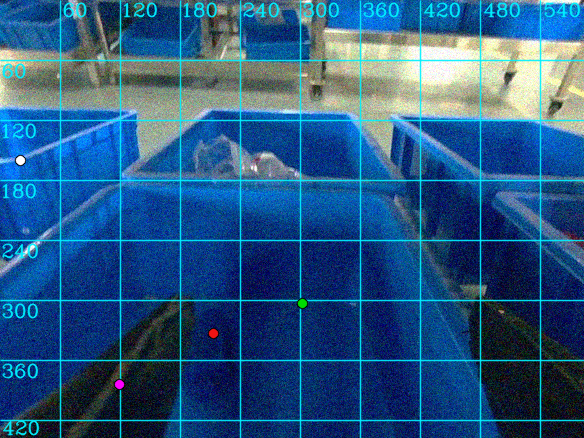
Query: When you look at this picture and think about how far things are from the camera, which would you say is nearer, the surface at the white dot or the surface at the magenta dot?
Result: the surface at the magenta dot
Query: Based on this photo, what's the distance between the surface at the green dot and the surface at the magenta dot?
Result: 417 millimeters
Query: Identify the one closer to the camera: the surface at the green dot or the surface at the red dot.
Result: the surface at the red dot
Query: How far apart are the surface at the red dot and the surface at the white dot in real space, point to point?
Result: 372 millimeters
